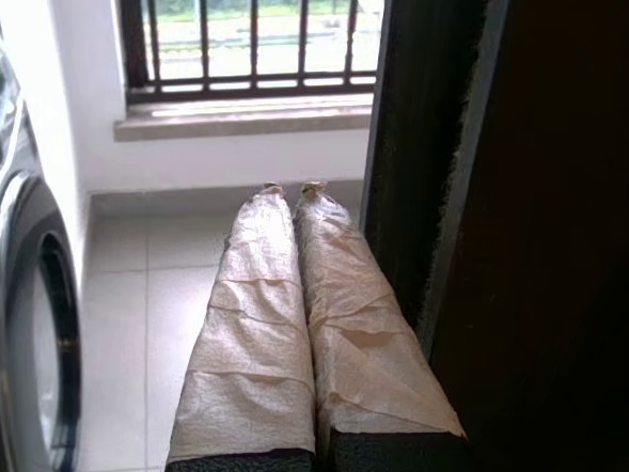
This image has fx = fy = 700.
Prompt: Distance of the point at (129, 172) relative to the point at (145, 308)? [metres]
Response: About 0.354 metres apart.

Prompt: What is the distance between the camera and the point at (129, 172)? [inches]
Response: Estimated at 68.5 inches.

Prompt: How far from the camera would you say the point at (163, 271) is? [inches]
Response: The point at (163, 271) sits about 69.2 inches away.

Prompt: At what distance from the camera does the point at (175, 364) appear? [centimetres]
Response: About 151.8 centimetres.

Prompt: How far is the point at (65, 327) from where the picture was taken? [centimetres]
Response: Roughly 104.8 centimetres from the viewpoint.

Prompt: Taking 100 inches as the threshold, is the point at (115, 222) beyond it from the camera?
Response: no

